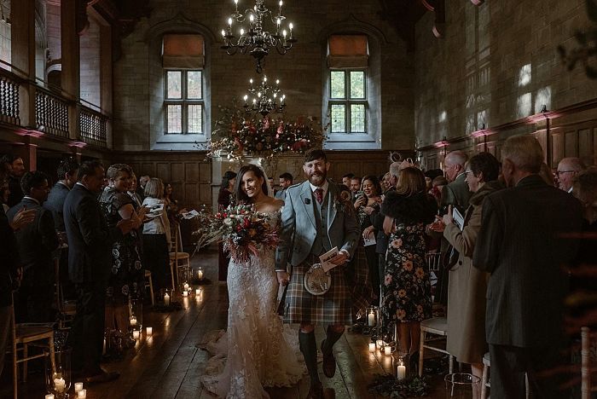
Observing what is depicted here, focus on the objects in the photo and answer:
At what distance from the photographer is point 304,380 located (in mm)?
4488

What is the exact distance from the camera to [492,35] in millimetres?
9211

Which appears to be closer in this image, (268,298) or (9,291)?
(9,291)

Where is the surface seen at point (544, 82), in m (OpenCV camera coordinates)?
(3.10, -1.48, 7.48)

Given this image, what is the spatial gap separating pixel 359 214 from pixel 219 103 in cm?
898

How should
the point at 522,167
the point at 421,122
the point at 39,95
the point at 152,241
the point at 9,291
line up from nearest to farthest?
the point at 522,167 < the point at 9,291 < the point at 152,241 < the point at 39,95 < the point at 421,122

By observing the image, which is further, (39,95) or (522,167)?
(39,95)

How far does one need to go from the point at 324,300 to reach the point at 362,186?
8.33 feet

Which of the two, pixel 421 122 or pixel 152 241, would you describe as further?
pixel 421 122

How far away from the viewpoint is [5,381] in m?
4.50

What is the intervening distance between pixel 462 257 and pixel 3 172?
352 cm

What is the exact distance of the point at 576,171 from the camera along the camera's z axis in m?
4.21

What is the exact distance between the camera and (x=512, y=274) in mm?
2605

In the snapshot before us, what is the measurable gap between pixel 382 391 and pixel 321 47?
38.8 ft

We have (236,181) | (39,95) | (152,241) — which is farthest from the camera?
(39,95)

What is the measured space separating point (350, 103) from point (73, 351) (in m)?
11.8

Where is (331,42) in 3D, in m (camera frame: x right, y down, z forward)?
(0.83, -3.97, 15.00)

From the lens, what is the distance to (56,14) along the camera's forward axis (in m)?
15.2

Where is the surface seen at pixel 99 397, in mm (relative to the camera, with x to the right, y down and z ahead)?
(-1368, 1362, 4082)

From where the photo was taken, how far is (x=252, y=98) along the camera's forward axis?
47.6ft

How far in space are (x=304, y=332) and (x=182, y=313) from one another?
3214 mm

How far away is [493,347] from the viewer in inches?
107

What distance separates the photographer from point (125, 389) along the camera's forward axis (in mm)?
4277
